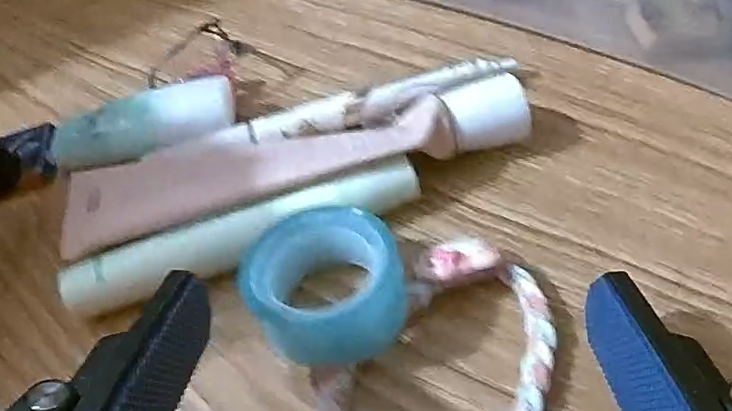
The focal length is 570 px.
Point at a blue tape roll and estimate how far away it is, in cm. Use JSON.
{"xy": [361, 325], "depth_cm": 12.0}
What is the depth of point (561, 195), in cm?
16.2
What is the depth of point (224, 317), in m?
0.143
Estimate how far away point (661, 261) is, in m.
0.143
